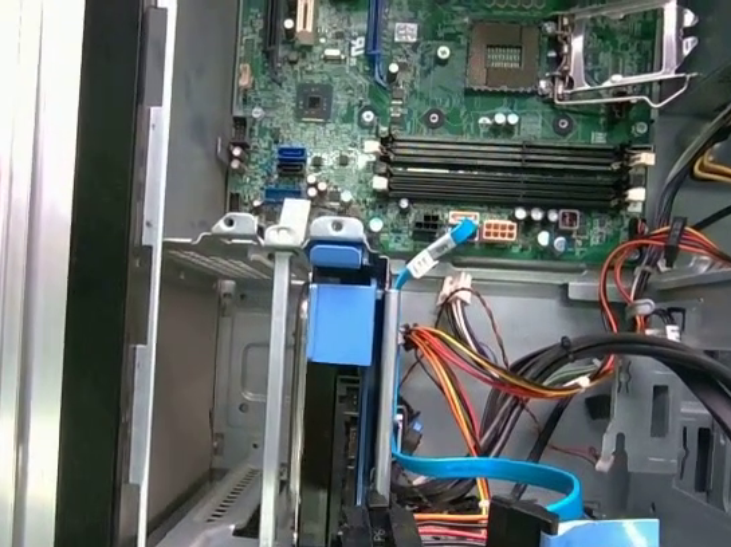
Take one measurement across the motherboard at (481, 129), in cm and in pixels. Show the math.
Actual size ≈ 24.4 cm
Opposite edges: (234, 127), (651, 132)
Size in pixels = sqrt((651 - 234)^2 + (132 - 127)^2) = 417 px
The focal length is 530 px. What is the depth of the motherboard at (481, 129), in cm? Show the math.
Distance from the camera = focal length * actual size / size in pixels = 530 * 24.4 / 417 = 31.0 cm
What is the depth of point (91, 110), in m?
0.165
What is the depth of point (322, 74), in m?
0.319
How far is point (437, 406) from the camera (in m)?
0.330
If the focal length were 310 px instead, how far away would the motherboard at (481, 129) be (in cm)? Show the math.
Distance from the camera = focal length * actual size / size in pixels = 310 * 24.4 / 417 = 18.1 cm
